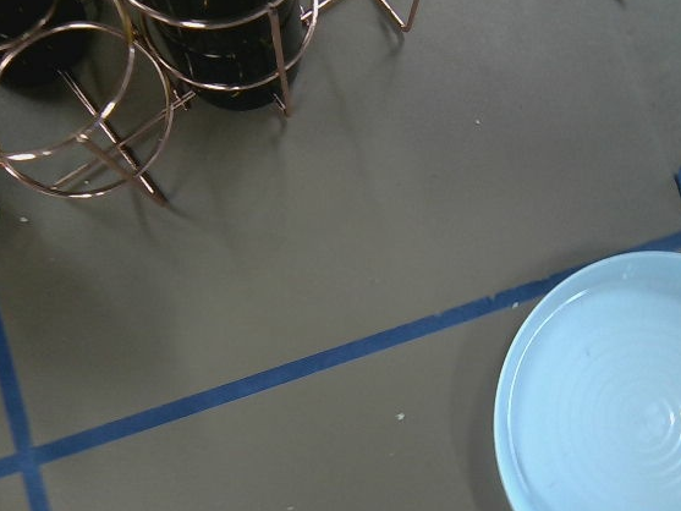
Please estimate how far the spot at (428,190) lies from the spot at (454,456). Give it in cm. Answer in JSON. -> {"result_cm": 15.1}
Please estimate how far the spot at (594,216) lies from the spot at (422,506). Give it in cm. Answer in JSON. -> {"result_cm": 19.3}
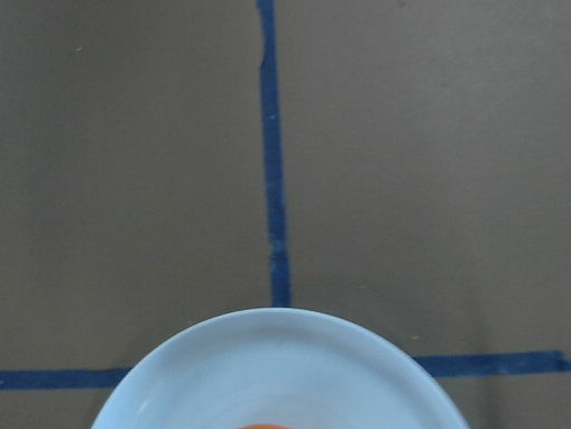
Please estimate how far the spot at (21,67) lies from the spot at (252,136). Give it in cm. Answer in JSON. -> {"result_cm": 14.8}
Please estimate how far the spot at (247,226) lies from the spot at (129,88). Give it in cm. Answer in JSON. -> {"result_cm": 10.6}
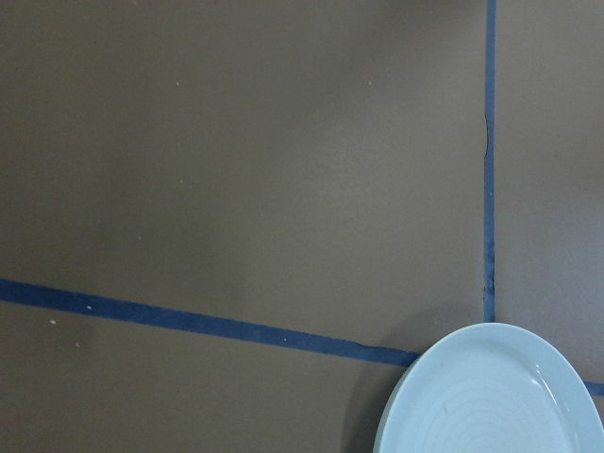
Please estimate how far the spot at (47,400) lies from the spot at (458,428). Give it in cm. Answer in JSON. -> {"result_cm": 23.0}
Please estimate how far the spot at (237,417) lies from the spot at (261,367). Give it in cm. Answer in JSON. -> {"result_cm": 2.8}
